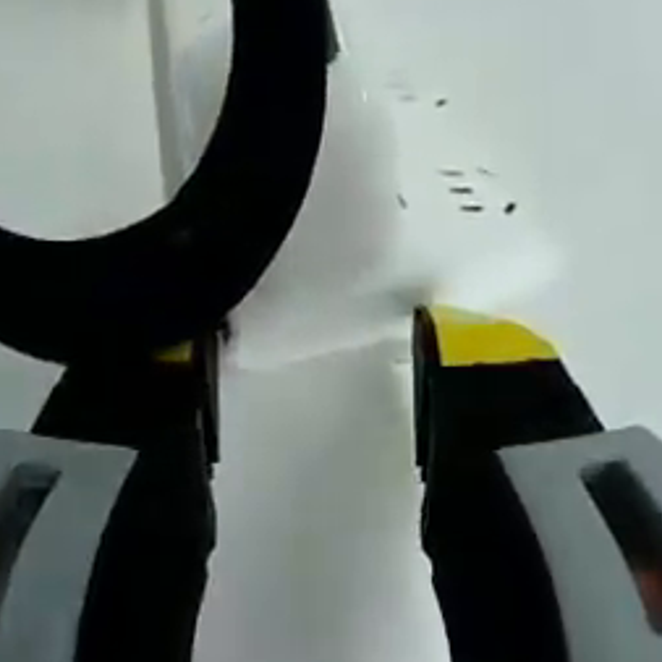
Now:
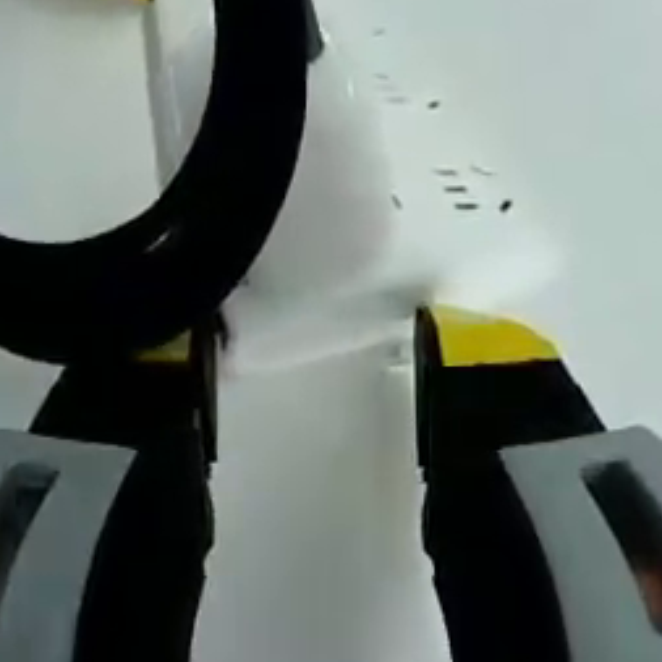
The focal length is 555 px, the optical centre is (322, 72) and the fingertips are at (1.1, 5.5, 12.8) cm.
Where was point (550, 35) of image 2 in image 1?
[572, 36]
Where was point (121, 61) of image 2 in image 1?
[127, 42]
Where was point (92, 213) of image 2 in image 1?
[100, 208]
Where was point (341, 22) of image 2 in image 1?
[356, 18]
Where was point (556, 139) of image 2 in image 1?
[573, 140]
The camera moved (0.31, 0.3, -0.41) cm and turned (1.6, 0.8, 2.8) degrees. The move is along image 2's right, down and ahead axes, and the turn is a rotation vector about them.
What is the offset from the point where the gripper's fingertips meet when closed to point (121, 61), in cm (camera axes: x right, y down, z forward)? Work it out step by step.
In image 1: (127, 42)
Lens distortion: small
Corrected for the turn = (127, 42) rotated by (-1.6, -0.8, -2.8) degrees = (118, 67)
Shift in y = 67 - 61 = 6 px, too small to triangulate
Depth by eye ≈ 22.4 cm
Right of the camera ≈ -8.5 cm
Down from the camera ≈ -0.5 cm
From the fingertips = (right, down, depth) - fingertips = (-8.5, -0.5, 22.4) - (1.1, 5.5, 12.8) = (-9.6, -6.0, 9.6) cm
Between the fingers? no
